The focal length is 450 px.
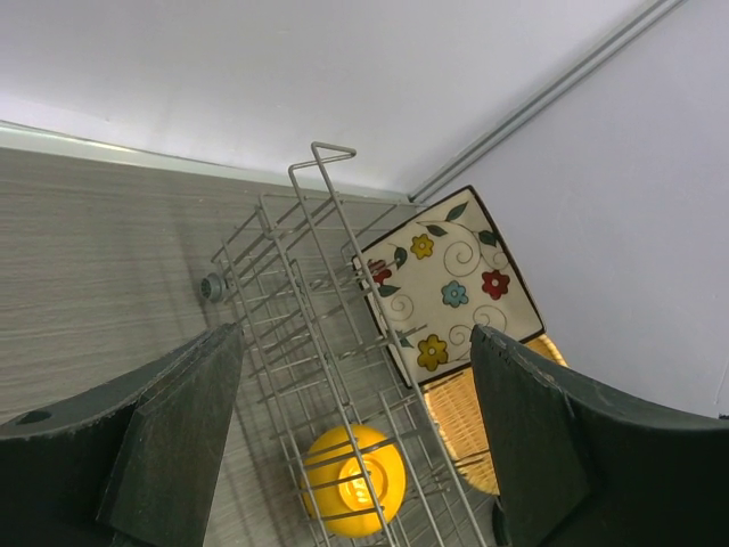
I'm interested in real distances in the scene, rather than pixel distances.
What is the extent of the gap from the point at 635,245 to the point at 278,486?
68.7 cm

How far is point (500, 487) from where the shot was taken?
11.8cm

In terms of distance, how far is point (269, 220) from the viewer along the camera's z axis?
1.447 ft

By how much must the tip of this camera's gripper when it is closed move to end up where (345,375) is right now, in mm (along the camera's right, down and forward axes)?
(-24, 120, 471)

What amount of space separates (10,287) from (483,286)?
1.673 ft

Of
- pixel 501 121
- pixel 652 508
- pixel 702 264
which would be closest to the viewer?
pixel 652 508

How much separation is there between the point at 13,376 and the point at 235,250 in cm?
28.8

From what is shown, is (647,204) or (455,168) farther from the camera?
(455,168)

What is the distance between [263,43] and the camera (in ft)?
1.73

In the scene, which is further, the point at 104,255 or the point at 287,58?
the point at 287,58

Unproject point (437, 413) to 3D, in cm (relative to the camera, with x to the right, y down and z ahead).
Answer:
(10.4, 19.6, 63.9)

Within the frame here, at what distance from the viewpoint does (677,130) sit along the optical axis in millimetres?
721

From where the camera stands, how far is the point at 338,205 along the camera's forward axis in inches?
15.12

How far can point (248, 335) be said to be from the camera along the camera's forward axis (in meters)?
0.56

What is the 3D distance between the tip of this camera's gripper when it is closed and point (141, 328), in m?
0.40

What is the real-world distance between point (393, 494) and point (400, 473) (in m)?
0.02

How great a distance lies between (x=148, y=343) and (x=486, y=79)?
0.66 m

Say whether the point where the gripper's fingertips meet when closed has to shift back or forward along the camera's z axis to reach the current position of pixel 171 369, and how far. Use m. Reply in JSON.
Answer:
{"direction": "back", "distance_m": 0.050}

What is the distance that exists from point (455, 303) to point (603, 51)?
545 mm

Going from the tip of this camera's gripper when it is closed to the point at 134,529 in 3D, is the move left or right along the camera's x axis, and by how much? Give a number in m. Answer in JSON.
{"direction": "left", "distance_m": 0.037}

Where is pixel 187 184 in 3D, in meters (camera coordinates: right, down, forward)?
(-0.243, -0.125, 0.608)

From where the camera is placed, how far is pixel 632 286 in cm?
77.0

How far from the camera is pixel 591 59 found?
30.76 inches

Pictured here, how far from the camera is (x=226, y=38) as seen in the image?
0.50 m

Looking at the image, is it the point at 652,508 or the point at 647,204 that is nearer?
the point at 652,508

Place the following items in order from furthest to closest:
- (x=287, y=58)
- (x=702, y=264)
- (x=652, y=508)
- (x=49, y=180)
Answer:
(x=702, y=264)
(x=287, y=58)
(x=49, y=180)
(x=652, y=508)

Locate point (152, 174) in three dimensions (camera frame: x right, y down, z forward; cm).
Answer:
(-27.7, -13.1, 57.7)
